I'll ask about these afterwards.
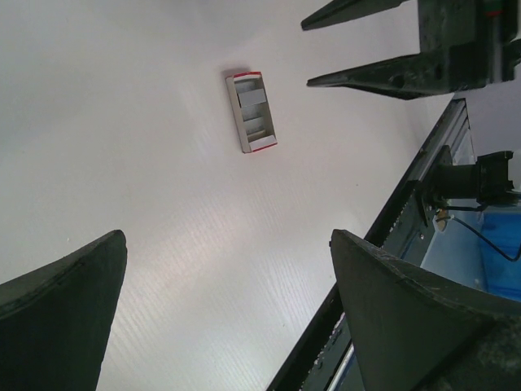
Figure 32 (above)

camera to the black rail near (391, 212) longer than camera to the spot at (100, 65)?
Yes.
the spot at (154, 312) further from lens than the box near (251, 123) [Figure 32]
No.
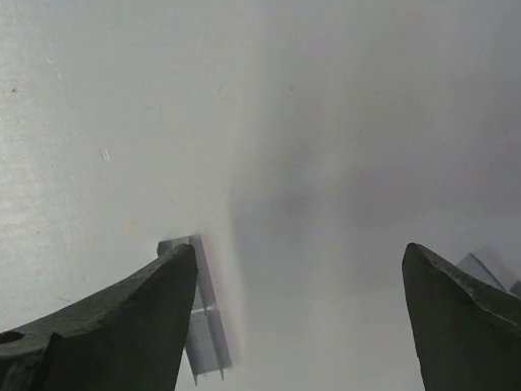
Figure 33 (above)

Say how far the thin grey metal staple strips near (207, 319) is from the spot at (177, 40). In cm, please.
distance from the thin grey metal staple strips near (207, 319) to the spot at (177, 40) is roughly 12 cm
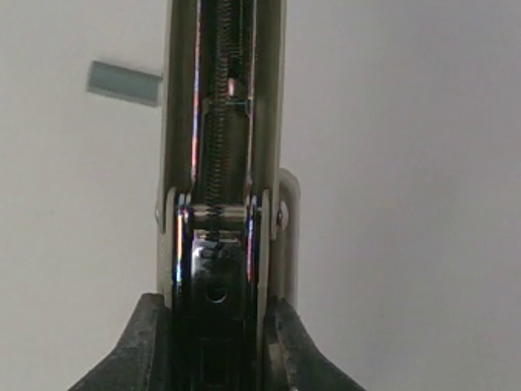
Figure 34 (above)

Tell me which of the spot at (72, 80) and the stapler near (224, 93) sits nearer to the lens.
Out of the spot at (72, 80) and the stapler near (224, 93), closest to the camera is the stapler near (224, 93).
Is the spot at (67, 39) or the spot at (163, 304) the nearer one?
In the depth comparison of the spot at (67, 39) and the spot at (163, 304), the closer one is the spot at (163, 304).
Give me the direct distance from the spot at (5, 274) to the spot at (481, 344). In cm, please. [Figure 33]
The real-world distance between the spot at (5, 274) and the spot at (481, 344) is approximately 17 cm.
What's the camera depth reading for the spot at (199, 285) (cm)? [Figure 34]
The spot at (199, 285) has a depth from the camera of 13 cm.
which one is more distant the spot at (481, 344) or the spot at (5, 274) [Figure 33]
Of the spot at (481, 344) and the spot at (5, 274), the one farther from the camera is the spot at (5, 274).
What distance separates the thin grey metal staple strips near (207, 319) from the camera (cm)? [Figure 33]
Along the camera's viewing axis, the thin grey metal staple strips near (207, 319) is 19 cm out.
